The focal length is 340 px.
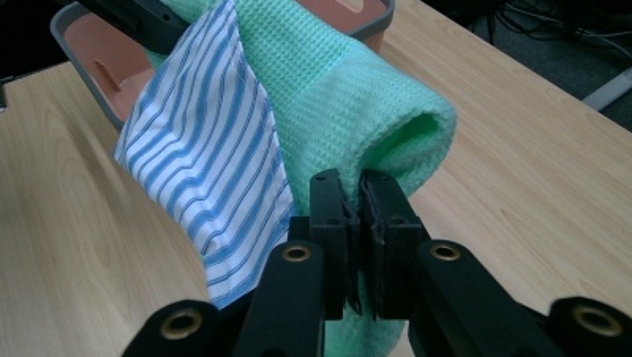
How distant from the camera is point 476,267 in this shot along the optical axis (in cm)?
6.5

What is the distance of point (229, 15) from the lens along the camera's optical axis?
121 millimetres

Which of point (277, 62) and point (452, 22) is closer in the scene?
point (277, 62)

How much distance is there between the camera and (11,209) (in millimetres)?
302

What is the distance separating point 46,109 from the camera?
365mm

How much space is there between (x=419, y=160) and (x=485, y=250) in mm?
205

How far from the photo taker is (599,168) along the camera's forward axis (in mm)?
325

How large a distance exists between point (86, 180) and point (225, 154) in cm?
26.3

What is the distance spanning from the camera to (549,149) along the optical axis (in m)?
0.34

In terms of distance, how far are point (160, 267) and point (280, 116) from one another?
0.19 meters

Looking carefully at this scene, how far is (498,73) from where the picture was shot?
39.8 cm

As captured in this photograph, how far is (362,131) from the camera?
0.324 ft

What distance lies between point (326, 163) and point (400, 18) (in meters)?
0.42

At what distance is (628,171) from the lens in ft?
1.06

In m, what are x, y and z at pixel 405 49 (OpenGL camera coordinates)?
(0.111, 0.160, -0.421)

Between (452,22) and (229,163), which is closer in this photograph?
(229,163)

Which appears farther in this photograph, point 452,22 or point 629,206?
point 452,22

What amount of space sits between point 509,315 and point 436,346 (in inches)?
0.69

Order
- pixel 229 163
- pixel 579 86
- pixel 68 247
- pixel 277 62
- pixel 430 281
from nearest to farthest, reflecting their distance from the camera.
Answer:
pixel 430 281 < pixel 229 163 < pixel 277 62 < pixel 68 247 < pixel 579 86

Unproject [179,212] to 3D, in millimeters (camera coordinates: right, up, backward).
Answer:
(-50, -12, -127)

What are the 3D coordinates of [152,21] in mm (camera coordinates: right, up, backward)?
(-68, 65, -141)

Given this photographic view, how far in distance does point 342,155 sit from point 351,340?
0.05 metres

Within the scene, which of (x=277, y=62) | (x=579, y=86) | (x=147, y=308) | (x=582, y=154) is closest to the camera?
(x=277, y=62)
